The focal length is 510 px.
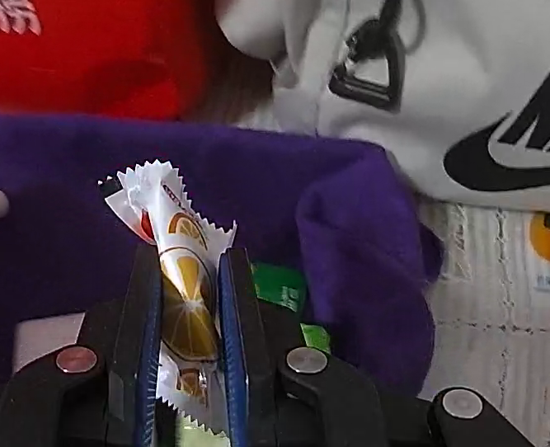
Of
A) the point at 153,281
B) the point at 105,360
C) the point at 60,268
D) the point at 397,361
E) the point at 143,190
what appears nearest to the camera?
the point at 105,360

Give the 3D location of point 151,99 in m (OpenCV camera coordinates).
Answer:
(-0.065, -0.065, 0.256)

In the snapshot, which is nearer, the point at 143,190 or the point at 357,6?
the point at 143,190

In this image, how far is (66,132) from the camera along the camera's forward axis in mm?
243

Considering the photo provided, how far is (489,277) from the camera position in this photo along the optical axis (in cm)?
24.2

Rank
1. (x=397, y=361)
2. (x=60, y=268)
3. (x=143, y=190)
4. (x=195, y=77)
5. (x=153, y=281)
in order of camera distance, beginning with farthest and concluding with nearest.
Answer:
(x=195, y=77)
(x=60, y=268)
(x=397, y=361)
(x=143, y=190)
(x=153, y=281)

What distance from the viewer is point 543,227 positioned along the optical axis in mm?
256

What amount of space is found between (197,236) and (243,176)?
4.85 inches

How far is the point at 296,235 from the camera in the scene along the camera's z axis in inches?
9.39

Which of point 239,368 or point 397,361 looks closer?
point 239,368

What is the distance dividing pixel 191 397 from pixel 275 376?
0.041 m

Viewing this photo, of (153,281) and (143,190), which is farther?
(143,190)

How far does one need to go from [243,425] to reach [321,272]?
144 millimetres

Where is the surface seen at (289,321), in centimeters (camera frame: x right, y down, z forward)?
(0.3, 1.9, 9.6)

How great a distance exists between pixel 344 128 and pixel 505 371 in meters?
0.140

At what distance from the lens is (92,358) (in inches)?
3.02

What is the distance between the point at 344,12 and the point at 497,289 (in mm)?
152

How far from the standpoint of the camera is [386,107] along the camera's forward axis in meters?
0.216

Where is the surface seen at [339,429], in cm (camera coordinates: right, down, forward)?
(1.0, 2.9, 6.8)

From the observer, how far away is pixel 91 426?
6.9 centimetres

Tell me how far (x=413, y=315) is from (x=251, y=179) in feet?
0.328

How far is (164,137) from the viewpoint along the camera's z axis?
0.241m

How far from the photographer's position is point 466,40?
0.616ft
